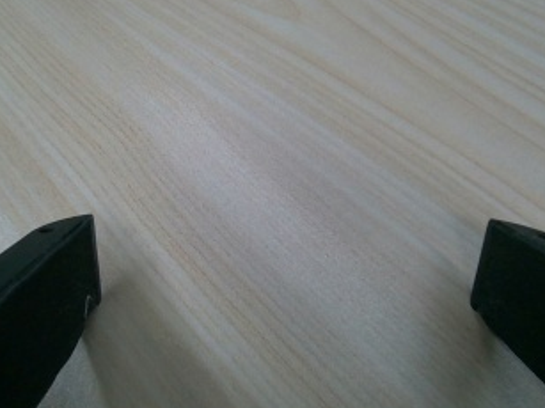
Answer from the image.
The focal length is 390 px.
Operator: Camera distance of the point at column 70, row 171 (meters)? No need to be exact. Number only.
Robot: 0.11
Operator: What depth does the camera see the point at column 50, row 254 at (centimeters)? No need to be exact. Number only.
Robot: 6
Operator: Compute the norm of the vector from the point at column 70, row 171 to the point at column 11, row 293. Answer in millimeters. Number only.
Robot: 67
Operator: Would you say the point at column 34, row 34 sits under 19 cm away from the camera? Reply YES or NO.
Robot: YES.
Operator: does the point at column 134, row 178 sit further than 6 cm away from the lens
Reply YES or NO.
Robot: YES.
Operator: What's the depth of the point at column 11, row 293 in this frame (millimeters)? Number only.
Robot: 52
